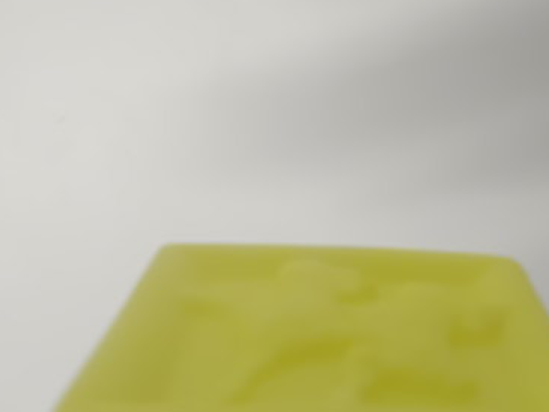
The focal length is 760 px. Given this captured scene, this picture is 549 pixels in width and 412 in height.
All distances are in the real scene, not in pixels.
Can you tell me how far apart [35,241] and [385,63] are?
17.1 centimetres

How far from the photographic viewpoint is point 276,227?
0.335 m

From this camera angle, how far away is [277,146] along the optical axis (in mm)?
326

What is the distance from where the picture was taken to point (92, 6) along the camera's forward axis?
32.1cm

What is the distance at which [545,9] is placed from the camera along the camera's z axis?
0.304 metres

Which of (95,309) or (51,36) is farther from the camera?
(95,309)

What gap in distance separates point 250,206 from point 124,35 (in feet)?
0.282

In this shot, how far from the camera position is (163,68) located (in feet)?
1.062

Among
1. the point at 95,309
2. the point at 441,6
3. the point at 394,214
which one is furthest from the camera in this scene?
the point at 95,309

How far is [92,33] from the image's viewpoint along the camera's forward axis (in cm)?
32.4

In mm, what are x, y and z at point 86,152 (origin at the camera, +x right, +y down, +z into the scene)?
(-79, -22, 335)

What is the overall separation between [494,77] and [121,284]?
0.185 metres

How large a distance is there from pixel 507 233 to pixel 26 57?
0.215 metres

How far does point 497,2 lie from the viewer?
1.000 feet

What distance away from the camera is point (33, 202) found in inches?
13.48

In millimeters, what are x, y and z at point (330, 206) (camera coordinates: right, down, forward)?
(24, 0, 330)

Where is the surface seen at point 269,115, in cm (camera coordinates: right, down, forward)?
(-0.2, -3.8, 32.4)

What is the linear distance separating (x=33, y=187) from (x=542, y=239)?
0.221 meters

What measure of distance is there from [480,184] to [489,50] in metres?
0.055

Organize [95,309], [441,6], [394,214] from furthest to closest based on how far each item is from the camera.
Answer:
1. [95,309]
2. [394,214]
3. [441,6]

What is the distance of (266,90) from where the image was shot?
0.321 m

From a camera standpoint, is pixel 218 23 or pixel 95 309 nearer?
pixel 218 23

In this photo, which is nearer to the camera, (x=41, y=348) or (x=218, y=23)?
(x=218, y=23)
